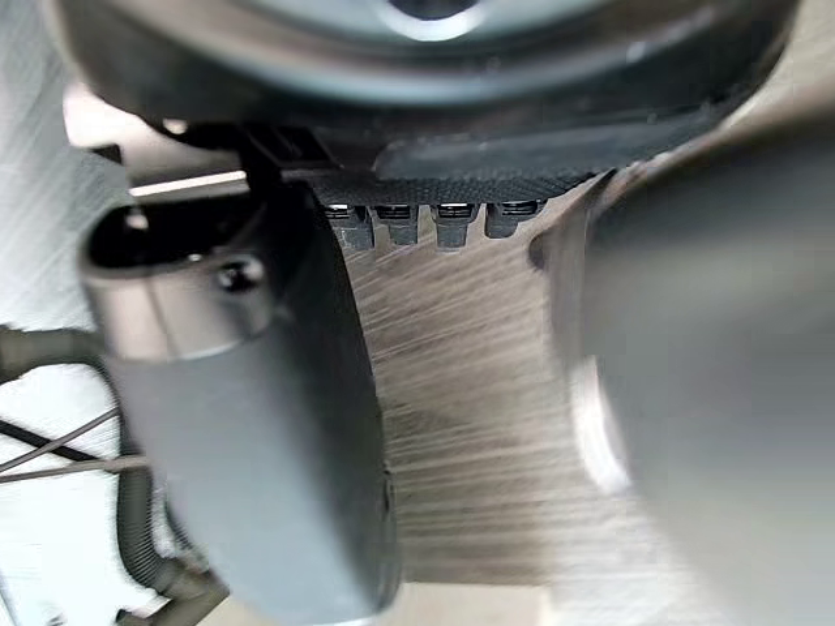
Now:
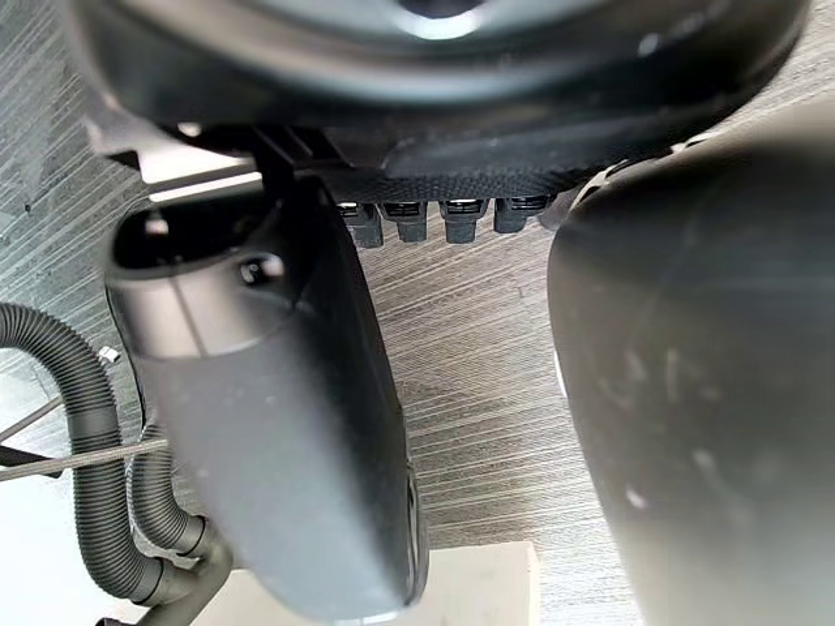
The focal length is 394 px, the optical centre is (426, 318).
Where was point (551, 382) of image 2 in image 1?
[568, 424]
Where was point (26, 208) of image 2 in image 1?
hidden
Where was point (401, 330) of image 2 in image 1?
[420, 361]
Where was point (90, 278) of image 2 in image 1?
hidden
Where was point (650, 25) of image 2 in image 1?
on the gripper
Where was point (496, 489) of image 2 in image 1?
[512, 529]
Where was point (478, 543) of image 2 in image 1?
[490, 583]
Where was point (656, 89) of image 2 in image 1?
on the gripper
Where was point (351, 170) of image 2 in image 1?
on the gripper
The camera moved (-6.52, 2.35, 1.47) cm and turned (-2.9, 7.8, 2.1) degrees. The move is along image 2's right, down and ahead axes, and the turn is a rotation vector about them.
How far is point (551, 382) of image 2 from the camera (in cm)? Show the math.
Same point in image 1: (568, 424)
Lens distortion: small
Corrected for the turn = (568, 424) rotated by (2.9, -7.8, -2.1) degrees = (512, 395)
Parallax in x = 512 - 551 = -39 px
Pixels from centre = 512 - 426 = 86 px
Depth = (focal length * move right - pixels from centre * move ahead) / parallax = (394 * (-6.52) - 86 * 1.47) / (-39) = (-2568.88 - 126.42) / (-39) = -2695.3 / (-39) = 69.1 cm
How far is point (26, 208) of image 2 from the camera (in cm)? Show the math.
Same point in image 1: hidden, so can't triangulate
Estimated depth ≈ 89.6 cm
